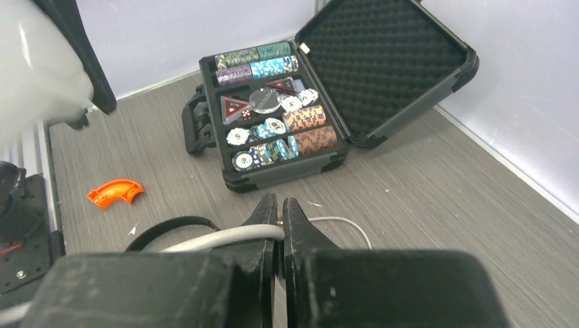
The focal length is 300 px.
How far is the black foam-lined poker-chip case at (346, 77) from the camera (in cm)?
48.4
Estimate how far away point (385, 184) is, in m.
0.500
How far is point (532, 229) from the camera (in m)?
0.447
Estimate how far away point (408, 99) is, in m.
0.462
